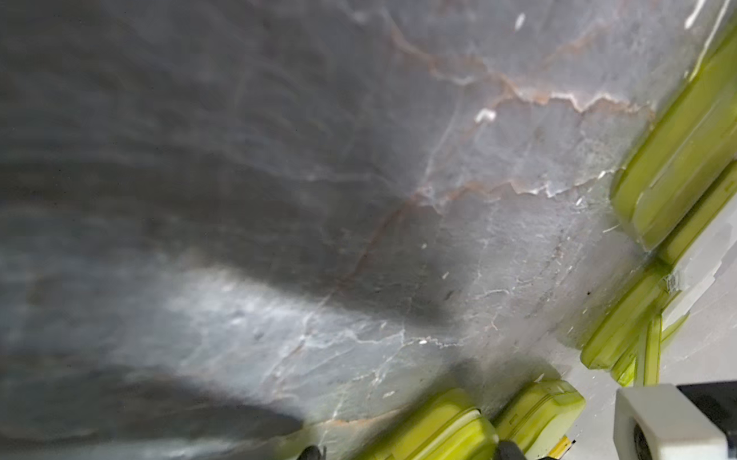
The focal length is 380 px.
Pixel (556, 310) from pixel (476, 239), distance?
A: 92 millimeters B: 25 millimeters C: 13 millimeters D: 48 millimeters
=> A
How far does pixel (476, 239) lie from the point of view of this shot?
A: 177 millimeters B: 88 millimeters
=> B
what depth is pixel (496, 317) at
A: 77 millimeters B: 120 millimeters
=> B
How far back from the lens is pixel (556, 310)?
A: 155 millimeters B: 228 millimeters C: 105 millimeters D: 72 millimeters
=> A
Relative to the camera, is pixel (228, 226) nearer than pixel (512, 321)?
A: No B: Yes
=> B
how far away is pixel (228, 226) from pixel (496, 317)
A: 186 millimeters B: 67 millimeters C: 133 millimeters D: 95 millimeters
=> D
